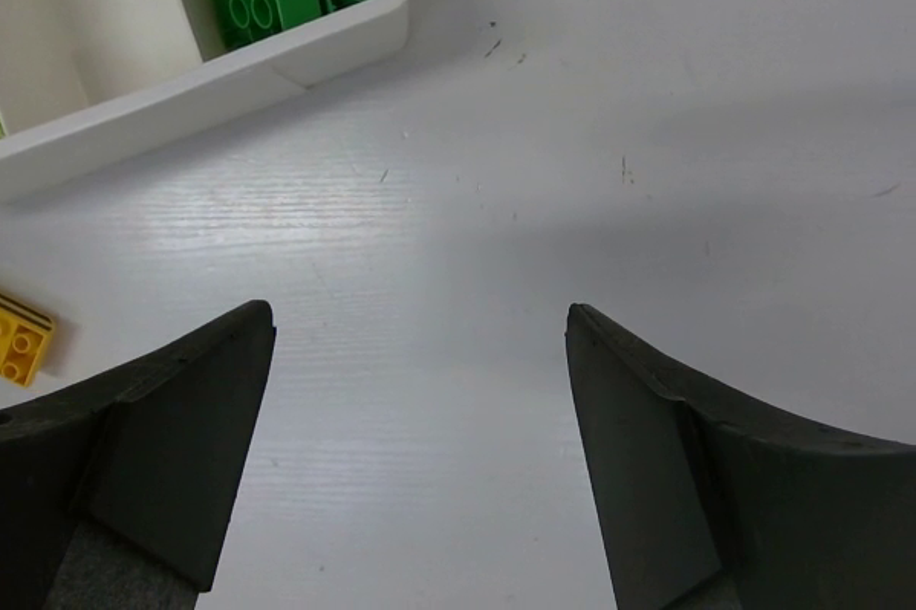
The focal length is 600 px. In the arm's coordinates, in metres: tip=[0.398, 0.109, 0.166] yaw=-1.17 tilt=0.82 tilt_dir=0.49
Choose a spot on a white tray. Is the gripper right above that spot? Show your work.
White tray: pixel (78, 35)
Where the gripper would land: (457, 262)
Error right in the picture: about -0.189 m
Error up in the picture: about 0.112 m
Picture right, in the arm's axes = (cos(yaw), sin(yaw)) = (cos(-1.17), sin(-1.17)) = (0.390, -0.921)
Picture up, in the arm's axes = (-sin(yaw), cos(yaw)) = (0.921, 0.390)
Move = error right * picture right + error up * picture up = -0.189 * (0.390, -0.921) + 0.112 * (0.921, 0.390) = (0.029, 0.218) m
Goal = tip + move = (0.398, 0.109) + (0.029, 0.218) = (0.427, 0.327) m
Length of the move = sqrt(0.029^2 + 0.218^2) = 0.220 m
Lined up (within 0.02 m)? 0.220 >= 0.02, so no
